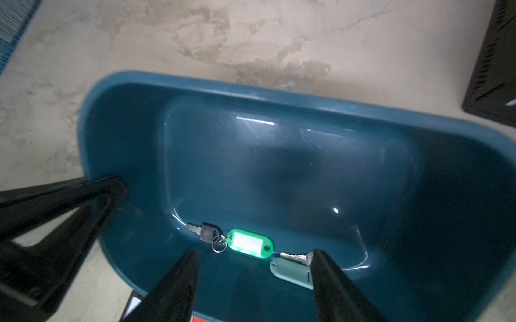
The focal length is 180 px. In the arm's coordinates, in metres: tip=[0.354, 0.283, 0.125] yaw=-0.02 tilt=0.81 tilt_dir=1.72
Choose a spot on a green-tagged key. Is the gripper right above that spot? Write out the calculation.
Green-tagged key: at (253, 244)
Where the gripper would land: (271, 246)
Error right in the picture ≈ -0.018 m
Error up in the picture ≈ 0.002 m
Picture right, in the arm's axes = (cos(yaw), sin(yaw)) = (cos(-0.02), sin(-0.02)) = (1.000, -0.020)
Picture up, in the arm's axes = (-sin(yaw), cos(yaw)) = (0.020, 1.000)
Move = error right · picture right + error up · picture up = -0.018 · (1.000, -0.020) + 0.002 · (0.020, 1.000) = (-0.018, 0.002) m
Target = tip + move = (0.354, 0.283) + (-0.018, 0.002) = (0.336, 0.285) m
Length of the move = √((-0.018)² + 0.002²) = 0.018 m
Lined up (within 0.02 m)? 0.018 < 0.02, so yes
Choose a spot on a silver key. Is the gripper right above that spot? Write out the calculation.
Silver key: at (303, 258)
Where the gripper would land: (271, 246)
Error right in the picture ≈ 0.030 m
Error up in the picture ≈ -0.010 m
Picture right, in the arm's axes = (cos(yaw), sin(yaw)) = (cos(-0.02), sin(-0.02)) = (1.000, -0.020)
Picture up, in the arm's axes = (-sin(yaw), cos(yaw)) = (0.020, 1.000)
Move = error right · picture right + error up · picture up = 0.030 · (1.000, -0.020) + (-0.010) · (0.020, 1.000) = (0.030, -0.011) m
Target = tip + move = (0.354, 0.283) + (0.030, -0.011) = (0.384, 0.272) m
Length of the move = √(0.030² + (-0.011)²) = 0.032 m
Lined up (within 0.02 m)? 0.032 ≥ 0.02, so no
